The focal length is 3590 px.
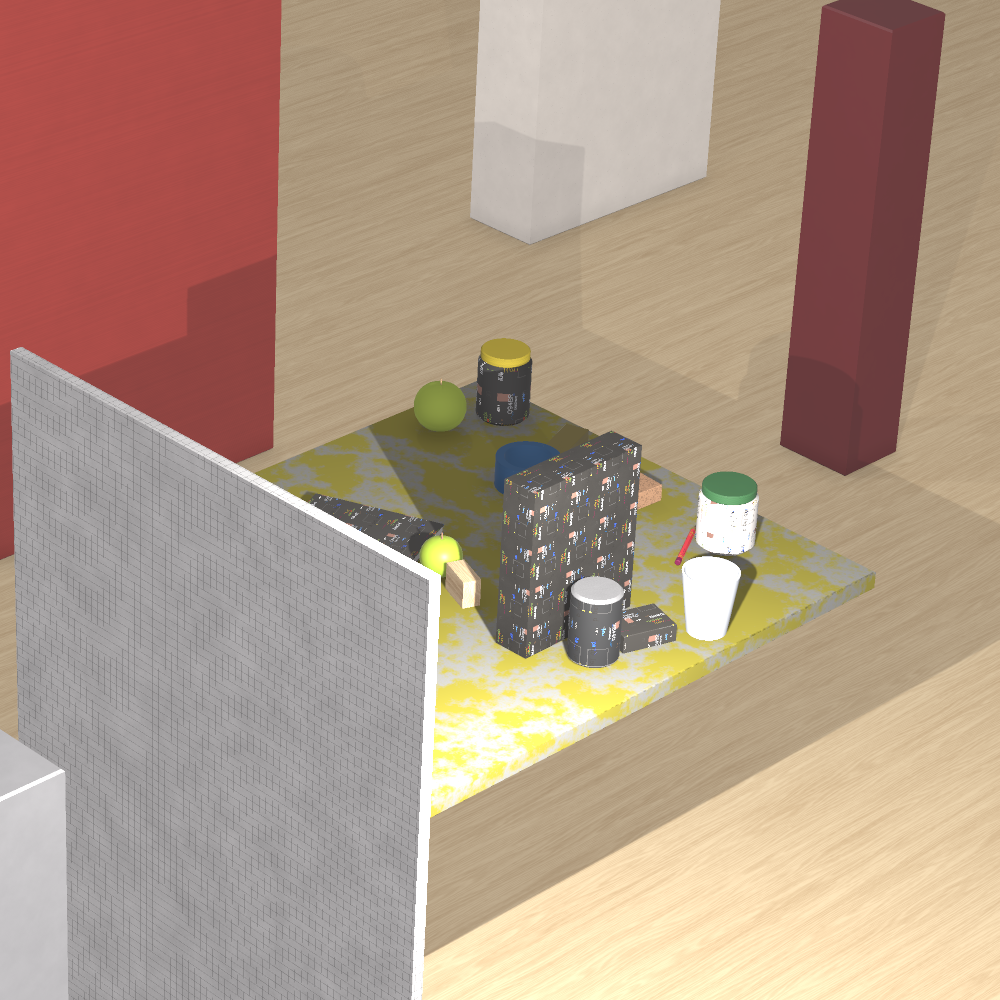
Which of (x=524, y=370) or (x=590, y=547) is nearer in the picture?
(x=590, y=547)

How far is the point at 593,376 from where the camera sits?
7.517 meters

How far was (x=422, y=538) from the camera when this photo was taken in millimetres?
5289

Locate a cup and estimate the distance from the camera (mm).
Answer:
(709, 596), 5053 mm

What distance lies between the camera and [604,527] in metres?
5.052

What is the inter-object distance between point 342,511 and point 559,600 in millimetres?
462

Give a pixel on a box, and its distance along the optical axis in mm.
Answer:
(565, 537), 4993 mm

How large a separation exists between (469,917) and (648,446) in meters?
1.688

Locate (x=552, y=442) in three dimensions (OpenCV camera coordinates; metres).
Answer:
(0.081, -0.089, 5.540)

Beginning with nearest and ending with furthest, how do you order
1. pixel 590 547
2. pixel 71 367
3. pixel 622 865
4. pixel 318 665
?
1. pixel 318 665
2. pixel 590 547
3. pixel 622 865
4. pixel 71 367

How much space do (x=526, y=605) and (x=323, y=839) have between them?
43.8 cm

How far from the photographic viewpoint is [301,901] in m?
4.942

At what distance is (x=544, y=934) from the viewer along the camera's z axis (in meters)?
5.769

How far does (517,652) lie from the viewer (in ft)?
16.533

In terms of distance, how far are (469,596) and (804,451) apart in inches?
86.97

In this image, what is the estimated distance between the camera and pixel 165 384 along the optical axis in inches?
270.57

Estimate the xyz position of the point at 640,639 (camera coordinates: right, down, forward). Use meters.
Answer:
(0.198, 0.197, 5.060)

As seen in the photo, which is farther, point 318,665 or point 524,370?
point 524,370

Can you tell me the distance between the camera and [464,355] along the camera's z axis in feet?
24.853
